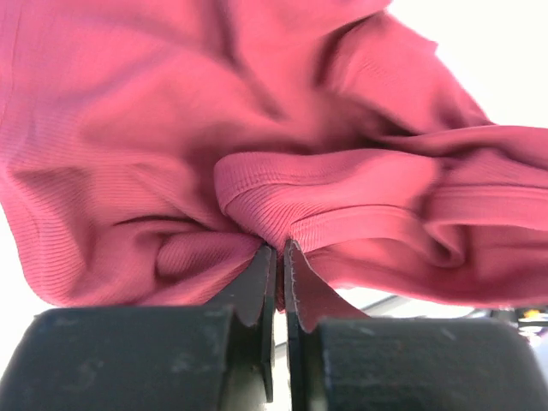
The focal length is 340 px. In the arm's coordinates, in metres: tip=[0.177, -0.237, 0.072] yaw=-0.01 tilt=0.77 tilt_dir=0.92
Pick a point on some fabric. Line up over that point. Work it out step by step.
Fabric: at (180, 133)
Spot straight below the gripper: (254, 231)
Gap right in the picture: about -0.032 m
Gap up in the picture: about 0.051 m
Picture right, in the arm's axes = (cos(yaw), sin(yaw)) = (cos(-0.01), sin(-0.01)) = (1.000, -0.010)
Picture up, in the arm's axes = (-sin(yaw), cos(yaw)) = (0.010, 1.000)
Move = gap right * picture right + gap up * picture up = -0.032 * (1.000, -0.010) + 0.051 * (0.010, 1.000) = (-0.031, 0.051) m
New position = tip + move = (0.177, -0.237) + (-0.031, 0.051) = (0.146, -0.186) m
Length of the move = sqrt((-0.031)^2 + 0.051^2) = 0.060 m
Lined up before the move (within 0.02 m)? 0.060 >= 0.02, so no
